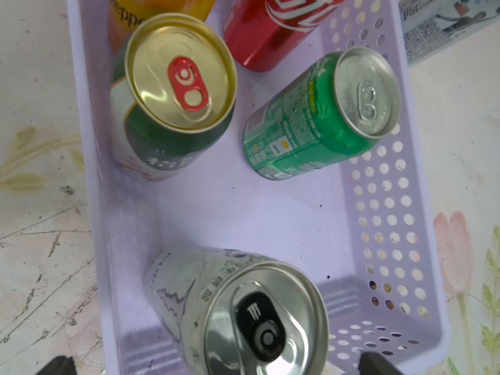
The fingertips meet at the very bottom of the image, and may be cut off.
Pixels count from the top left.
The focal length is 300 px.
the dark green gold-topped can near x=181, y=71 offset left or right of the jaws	1.7 centimetres to the left
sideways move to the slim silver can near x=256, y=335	1.4 centimetres to the right
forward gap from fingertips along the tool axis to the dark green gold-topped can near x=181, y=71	8.9 centimetres
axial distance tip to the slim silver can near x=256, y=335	1.5 centimetres
